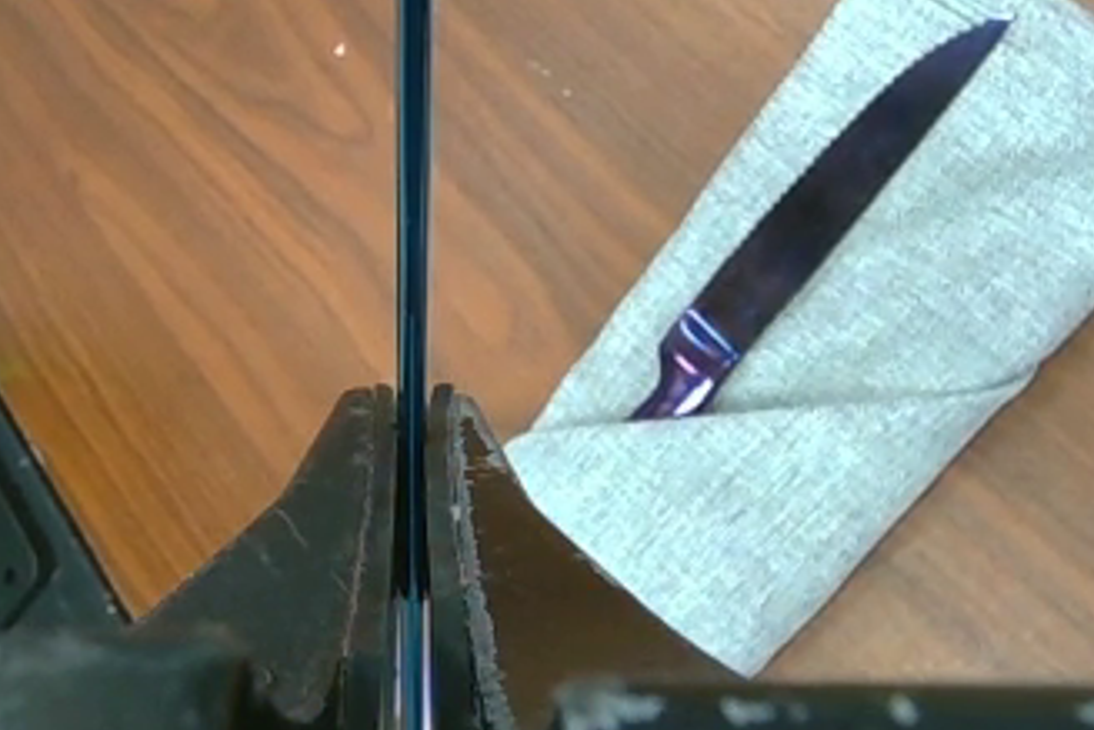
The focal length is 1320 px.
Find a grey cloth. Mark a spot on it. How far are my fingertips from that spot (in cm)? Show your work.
Where the fingertips would meet: pixel (414, 422), depth ≈ 14.9 cm
Grey cloth: pixel (738, 511), depth ≈ 31.9 cm
Forward = object depth − fingertip depth = 31.9 − 14.9 = 17.0 cm
Right of the fingertips ≈ 7.7 cm
Down from the fingertips ≈ 4.2 cm
Distance = √(forward² + right² + down²) = √(17.0² + 7.7² + 4.2²) = 19.1 cm
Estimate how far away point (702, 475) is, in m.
0.324
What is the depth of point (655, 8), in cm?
37.2
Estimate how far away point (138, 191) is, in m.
0.475
